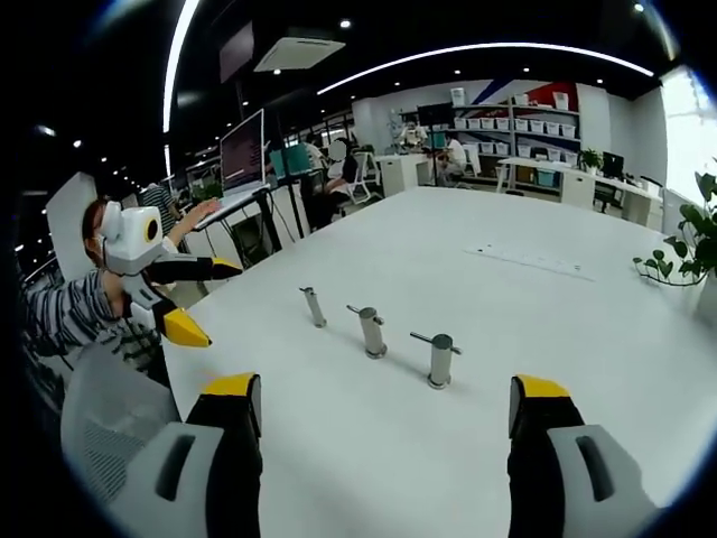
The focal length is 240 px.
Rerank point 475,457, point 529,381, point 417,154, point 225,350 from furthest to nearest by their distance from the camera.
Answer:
1. point 417,154
2. point 225,350
3. point 475,457
4. point 529,381

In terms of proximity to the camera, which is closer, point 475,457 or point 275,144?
point 475,457

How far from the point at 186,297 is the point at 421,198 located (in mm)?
2635

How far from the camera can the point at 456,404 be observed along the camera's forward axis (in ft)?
0.663

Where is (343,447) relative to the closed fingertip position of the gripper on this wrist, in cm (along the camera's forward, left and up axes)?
(5.3, 3.2, -10.0)

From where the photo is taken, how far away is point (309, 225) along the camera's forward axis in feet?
7.731

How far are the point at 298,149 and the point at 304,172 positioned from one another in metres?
0.193

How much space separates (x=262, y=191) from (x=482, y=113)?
17.543 feet

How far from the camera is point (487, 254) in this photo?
17.44 inches

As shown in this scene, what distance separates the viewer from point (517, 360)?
8.95 inches

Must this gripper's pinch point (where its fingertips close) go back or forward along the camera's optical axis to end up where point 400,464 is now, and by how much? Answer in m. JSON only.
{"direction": "forward", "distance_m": 0.032}

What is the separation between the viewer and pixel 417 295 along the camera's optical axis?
37.0cm

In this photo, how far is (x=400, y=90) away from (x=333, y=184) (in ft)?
14.236

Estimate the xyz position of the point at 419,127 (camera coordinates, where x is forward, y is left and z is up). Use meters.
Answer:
(3.920, -0.905, 2.854)

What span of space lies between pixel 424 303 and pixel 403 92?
624.3 centimetres

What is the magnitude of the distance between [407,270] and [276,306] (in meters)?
0.247

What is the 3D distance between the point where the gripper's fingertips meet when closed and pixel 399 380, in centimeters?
12.9

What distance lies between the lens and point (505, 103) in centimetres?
354.3

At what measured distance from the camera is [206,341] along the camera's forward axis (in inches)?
6.13

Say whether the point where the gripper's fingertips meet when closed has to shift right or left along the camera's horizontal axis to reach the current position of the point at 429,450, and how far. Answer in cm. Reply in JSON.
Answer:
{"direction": "right", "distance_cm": 4.7}

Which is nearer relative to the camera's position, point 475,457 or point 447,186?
point 475,457

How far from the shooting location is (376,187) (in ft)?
11.977

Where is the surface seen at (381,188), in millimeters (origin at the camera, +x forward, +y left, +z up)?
(3633, -138, 1366)

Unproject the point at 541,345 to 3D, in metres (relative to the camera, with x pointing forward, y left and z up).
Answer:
(0.234, -0.212, -0.090)

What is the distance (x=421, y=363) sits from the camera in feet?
0.837

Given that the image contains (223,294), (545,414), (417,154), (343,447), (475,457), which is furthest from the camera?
(417,154)
